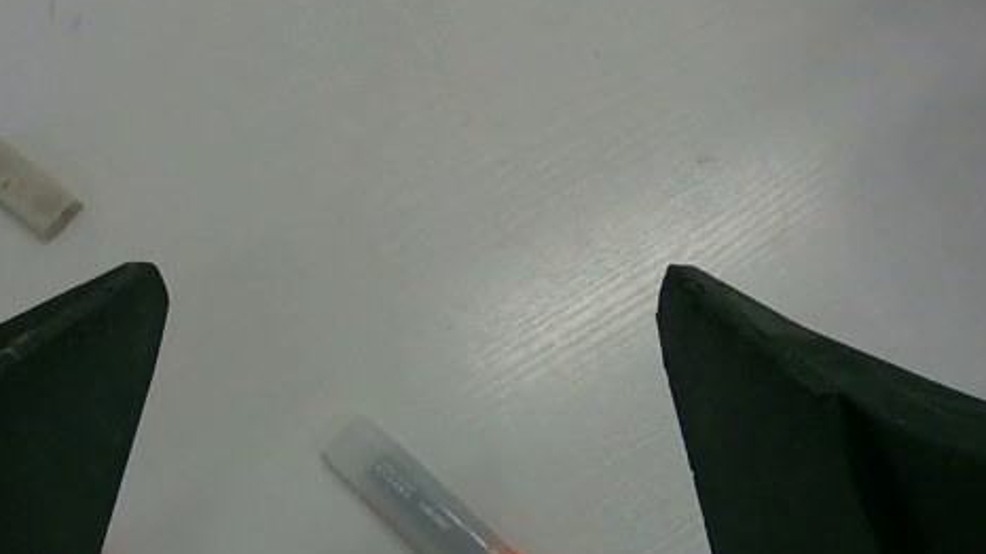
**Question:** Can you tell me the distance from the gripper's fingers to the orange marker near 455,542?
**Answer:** roughly 20.2 cm

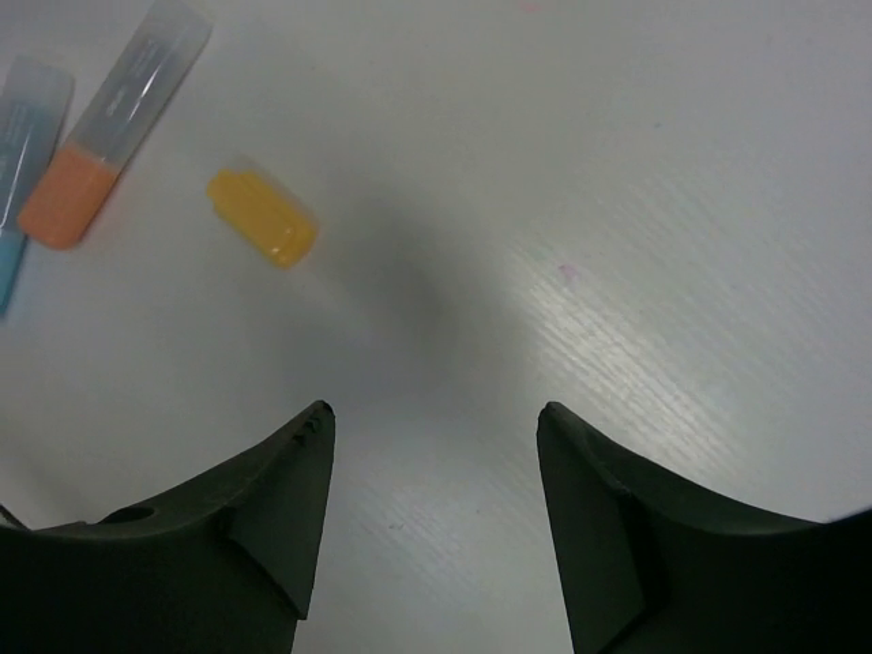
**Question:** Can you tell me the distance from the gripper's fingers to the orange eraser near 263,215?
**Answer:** roughly 12.0 cm

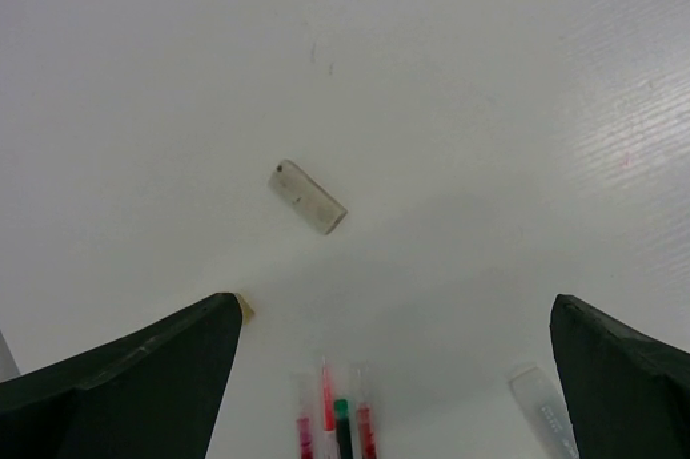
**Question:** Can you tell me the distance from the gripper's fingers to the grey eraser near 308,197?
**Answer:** roughly 20.4 cm

